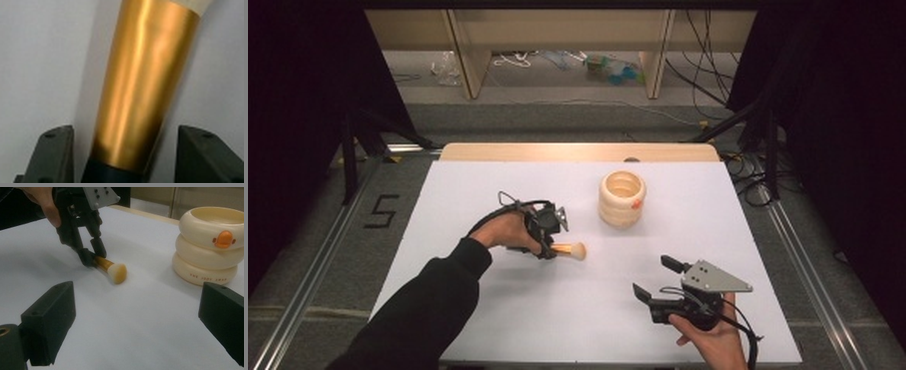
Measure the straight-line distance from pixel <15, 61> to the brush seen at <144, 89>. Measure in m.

0.045 meters

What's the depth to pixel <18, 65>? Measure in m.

0.116 meters

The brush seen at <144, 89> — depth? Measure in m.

0.101 meters

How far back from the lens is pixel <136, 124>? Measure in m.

0.101 meters

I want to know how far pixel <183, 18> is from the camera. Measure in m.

0.101 meters

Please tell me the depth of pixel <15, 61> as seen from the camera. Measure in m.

0.117 meters

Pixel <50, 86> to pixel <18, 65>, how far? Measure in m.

0.012 meters

